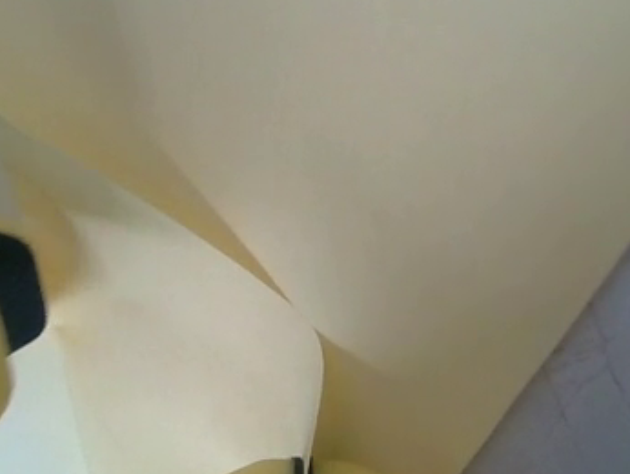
1. Tell me whether point (x=257, y=352) is closer to the camera than point (x=377, y=30).
A: Yes
B: No
B: No
2. Give me the range from the camera to point (x=492, y=442).
A: 2.9 cm
B: 4.8 cm
C: 8.0 cm
C: 8.0 cm
3. 21 cm — is point (x=261, y=42) closer than that to the camera?
A: Yes
B: No
A: Yes
4. What's the distance from my viewpoint to point (x=259, y=381)?
A: 10.0 cm
B: 21.5 cm
A: 10.0 cm
5. What depth does the camera see point (x=111, y=31) at?
A: 9.9 cm
B: 21.6 cm
C: 4.5 cm
D: 47.2 cm
A: 9.9 cm
6. Compute the depth of point (x=461, y=11) in camera coordinates.
A: 7.0 cm
B: 4.3 cm
A: 7.0 cm
